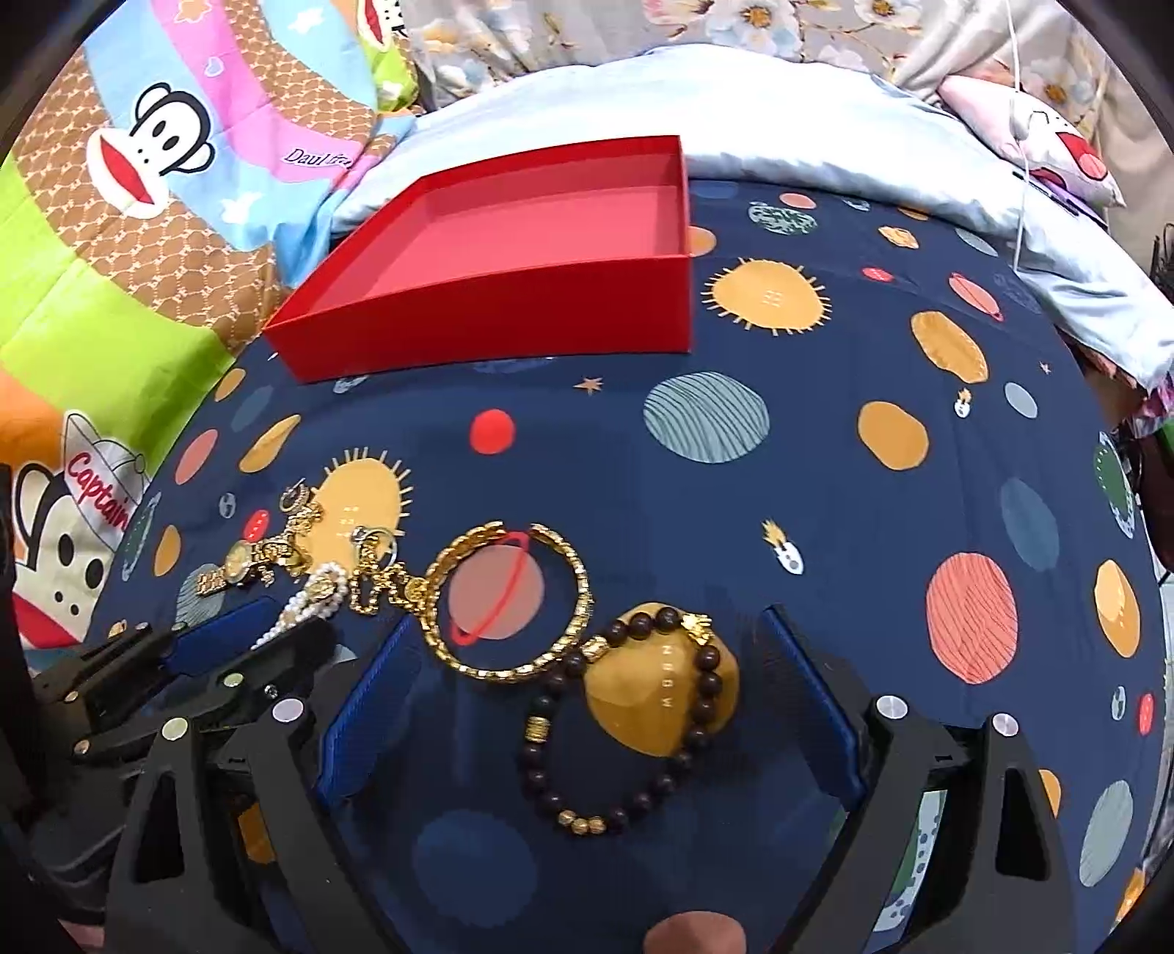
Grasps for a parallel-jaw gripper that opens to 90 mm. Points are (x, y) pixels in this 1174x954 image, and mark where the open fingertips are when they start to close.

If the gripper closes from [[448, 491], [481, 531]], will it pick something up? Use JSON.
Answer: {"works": false, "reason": "misses"}

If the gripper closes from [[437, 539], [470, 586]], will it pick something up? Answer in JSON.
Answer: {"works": true}

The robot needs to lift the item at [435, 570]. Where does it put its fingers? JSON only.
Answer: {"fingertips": [[438, 536], [477, 580]]}

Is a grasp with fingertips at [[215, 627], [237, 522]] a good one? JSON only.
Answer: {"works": false, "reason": "slips"}

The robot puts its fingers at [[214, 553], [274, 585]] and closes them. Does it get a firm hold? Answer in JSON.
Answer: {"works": false, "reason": "slips"}

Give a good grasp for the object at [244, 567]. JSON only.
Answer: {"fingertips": [[246, 600], [255, 532]]}

